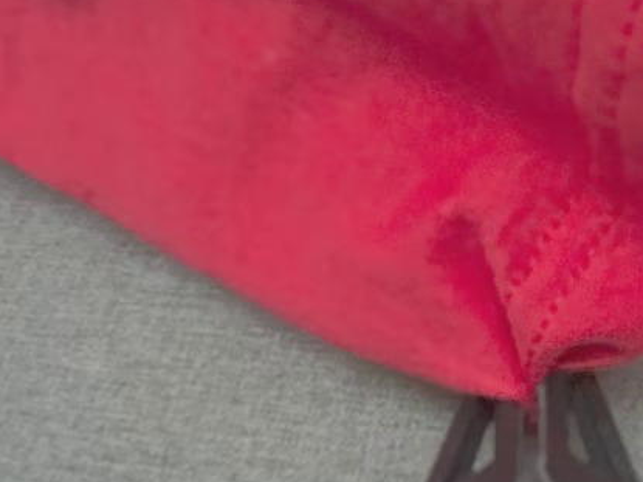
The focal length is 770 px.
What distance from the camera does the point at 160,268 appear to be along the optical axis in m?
0.14

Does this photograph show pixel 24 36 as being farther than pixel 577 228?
Yes

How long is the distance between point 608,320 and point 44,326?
0.10 metres

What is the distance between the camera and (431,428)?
0.331ft

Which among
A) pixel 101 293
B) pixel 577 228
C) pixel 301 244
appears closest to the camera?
pixel 577 228

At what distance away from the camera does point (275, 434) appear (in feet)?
0.37

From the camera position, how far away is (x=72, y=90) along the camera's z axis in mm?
141

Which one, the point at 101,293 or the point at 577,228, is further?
the point at 101,293

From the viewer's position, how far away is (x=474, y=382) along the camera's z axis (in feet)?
0.30

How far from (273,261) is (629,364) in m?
0.05

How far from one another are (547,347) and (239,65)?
0.202ft

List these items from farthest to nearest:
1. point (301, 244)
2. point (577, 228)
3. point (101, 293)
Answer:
point (101, 293) → point (301, 244) → point (577, 228)

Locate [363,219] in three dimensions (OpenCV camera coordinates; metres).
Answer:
(0.006, -0.003, 0.108)

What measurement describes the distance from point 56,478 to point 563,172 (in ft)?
0.30

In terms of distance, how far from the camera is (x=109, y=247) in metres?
0.15

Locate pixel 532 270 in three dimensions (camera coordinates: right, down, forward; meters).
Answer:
(0.025, 0.003, 0.092)

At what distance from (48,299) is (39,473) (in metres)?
0.03

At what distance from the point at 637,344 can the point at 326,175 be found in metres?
0.05

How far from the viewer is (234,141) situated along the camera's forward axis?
0.12m

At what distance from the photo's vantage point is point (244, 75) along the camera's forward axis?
0.12 meters

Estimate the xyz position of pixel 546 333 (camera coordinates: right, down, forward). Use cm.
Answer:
(2.6, 1.1, 8.8)

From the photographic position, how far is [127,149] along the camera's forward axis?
133 mm
